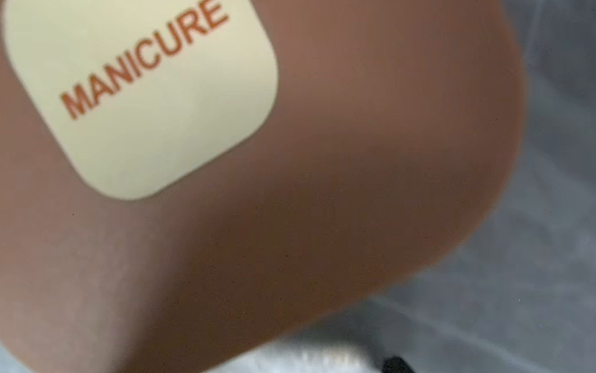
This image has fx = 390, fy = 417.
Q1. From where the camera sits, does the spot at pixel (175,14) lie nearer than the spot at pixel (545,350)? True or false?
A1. true

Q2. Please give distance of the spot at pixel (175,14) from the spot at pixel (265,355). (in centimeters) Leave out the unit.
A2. 8.2

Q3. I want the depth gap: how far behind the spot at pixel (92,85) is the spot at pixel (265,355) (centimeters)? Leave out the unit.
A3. 2.7

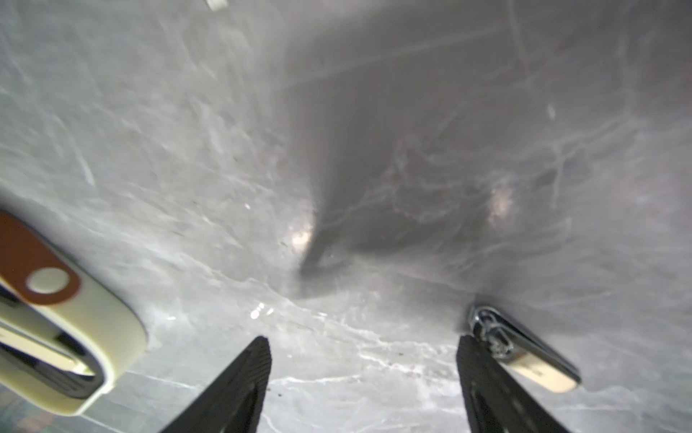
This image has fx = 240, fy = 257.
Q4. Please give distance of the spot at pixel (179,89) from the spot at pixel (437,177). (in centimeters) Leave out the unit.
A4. 9.3

